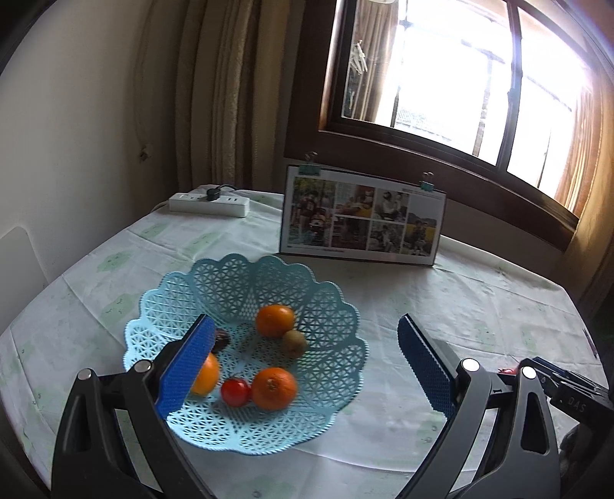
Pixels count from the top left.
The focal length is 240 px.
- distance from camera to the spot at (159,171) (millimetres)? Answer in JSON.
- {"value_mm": 695}
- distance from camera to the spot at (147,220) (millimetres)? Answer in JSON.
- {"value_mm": 424}
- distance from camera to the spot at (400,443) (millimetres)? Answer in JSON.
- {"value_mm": 151}
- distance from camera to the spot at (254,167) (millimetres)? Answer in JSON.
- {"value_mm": 746}
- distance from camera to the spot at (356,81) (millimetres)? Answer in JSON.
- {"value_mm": 760}
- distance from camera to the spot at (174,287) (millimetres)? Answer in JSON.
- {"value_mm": 230}
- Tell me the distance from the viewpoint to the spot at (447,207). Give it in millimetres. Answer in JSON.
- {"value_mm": 688}
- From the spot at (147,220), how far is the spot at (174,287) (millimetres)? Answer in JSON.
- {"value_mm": 295}
